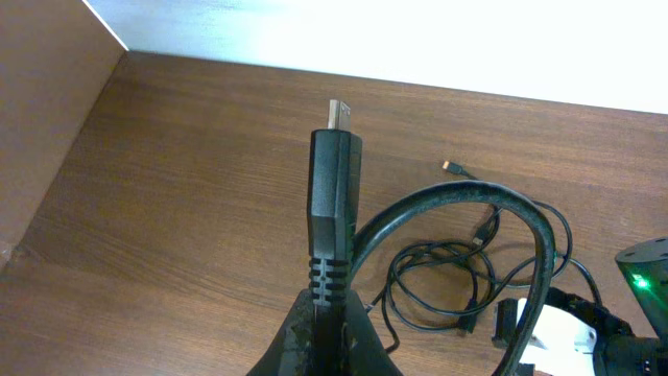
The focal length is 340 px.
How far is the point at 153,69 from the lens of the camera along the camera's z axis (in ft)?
2.185

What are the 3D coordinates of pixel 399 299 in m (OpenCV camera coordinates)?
(0.090, 0.153, 0.470)

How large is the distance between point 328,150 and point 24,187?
68.2 cm

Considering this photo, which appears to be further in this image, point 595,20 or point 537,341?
point 595,20

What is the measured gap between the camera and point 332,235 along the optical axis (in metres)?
0.079

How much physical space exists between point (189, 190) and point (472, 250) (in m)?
0.452

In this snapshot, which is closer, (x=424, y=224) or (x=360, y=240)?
(x=360, y=240)

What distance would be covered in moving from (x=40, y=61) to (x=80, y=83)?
0.073 meters

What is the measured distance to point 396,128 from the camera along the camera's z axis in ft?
1.883

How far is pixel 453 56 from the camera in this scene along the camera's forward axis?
1.755 ft

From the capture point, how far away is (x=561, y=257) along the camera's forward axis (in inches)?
18.70

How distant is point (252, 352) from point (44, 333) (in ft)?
1.023

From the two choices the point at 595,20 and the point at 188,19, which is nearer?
the point at 595,20

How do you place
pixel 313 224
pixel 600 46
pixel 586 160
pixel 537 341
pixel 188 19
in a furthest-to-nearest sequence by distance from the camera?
pixel 188 19 > pixel 586 160 > pixel 600 46 > pixel 537 341 > pixel 313 224

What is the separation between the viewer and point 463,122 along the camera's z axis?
569 millimetres

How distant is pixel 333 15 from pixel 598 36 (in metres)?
0.364

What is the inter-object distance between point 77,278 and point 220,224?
0.232 m

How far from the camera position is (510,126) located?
559 mm

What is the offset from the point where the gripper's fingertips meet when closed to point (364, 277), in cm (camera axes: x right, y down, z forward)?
(4.4, 9.2, 39.1)

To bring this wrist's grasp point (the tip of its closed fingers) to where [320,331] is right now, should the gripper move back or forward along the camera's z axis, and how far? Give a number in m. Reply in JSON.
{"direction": "back", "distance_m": 0.020}

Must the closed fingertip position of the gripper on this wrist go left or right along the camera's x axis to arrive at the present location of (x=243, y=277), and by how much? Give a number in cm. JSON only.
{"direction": "left", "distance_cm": 13.3}

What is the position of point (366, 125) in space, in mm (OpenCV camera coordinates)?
(55, -108, 581)

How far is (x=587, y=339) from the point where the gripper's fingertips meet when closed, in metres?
0.305

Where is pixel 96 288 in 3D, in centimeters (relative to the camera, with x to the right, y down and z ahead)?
(-36.0, 15.1, 50.7)

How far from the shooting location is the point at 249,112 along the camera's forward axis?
0.609 m

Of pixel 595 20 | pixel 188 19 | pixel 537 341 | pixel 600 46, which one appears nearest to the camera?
pixel 537 341

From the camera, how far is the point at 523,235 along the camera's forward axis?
491mm
